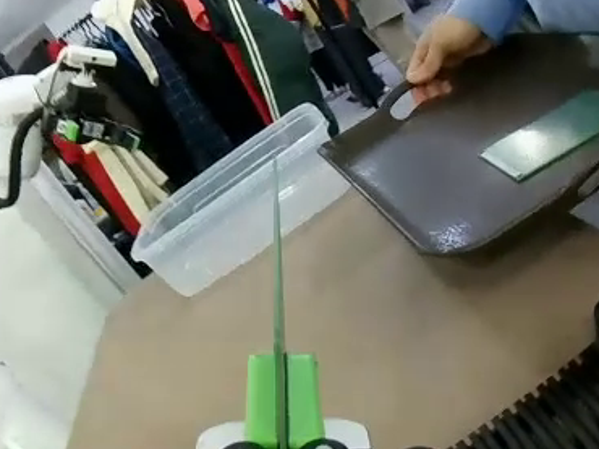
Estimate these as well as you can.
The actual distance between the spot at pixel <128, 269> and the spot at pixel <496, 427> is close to 220.5 cm.
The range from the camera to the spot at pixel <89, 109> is 83.5 cm.
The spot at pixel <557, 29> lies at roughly 54.9 cm from the camera.
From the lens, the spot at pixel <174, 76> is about 182.6 cm away.
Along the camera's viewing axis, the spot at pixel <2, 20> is 443.9 cm out.
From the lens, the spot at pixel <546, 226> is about 46.7 cm away.
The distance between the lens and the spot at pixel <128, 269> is 236.1 cm.
